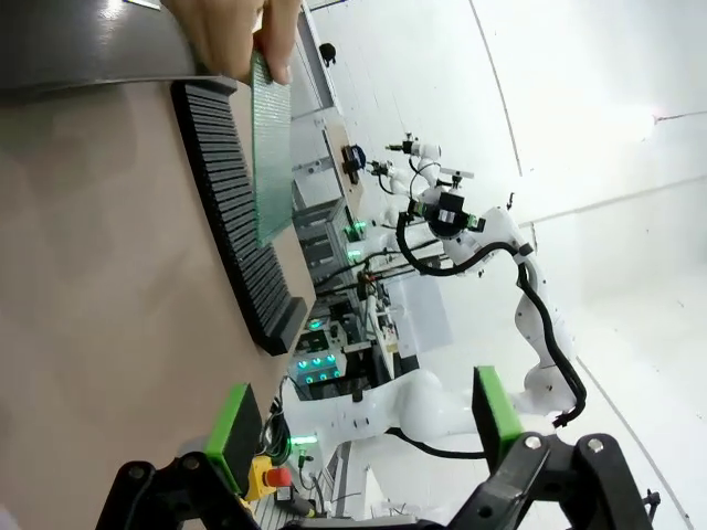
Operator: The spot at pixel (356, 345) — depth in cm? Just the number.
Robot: 278
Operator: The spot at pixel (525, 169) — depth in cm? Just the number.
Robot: 404
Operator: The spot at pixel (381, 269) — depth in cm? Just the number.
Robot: 294
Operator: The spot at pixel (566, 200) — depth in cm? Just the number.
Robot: 411
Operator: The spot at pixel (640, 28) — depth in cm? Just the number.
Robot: 328
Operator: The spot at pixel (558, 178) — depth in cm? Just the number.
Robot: 404
